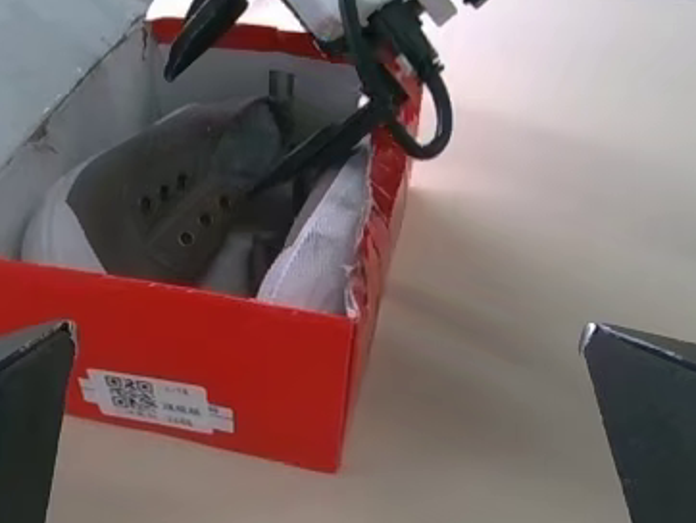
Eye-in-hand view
Is the point at column 45, row 385 nearer than 8 inches to the camera or not? True or false?
Answer: True
If I drew a straight line from the box located at column 233, row 408 to the point at column 241, row 252, how long would it be?
Answer: They're about 3.4 inches apart.
Distance, the point at column 45, row 385 to the point at column 366, row 18?
Answer: Looks like 8.3 inches.
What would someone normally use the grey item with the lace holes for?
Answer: Wearing on a foot.
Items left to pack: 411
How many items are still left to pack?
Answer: 411 items.
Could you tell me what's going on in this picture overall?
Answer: An open red cardboard box with footwear inside sits on a pale surface, with a printed white label on its front. A dark robotic gripper with a looped black cable reaches into the box from above. Dark gripper fingers also show at the left and right edges of the view.
If you stretched a string from the point at column 260, row 450 straight to the point at column 475, row 389, how long would it be?
Answer: ~3.6 inches
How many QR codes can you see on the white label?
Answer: There is one QR code on the label.
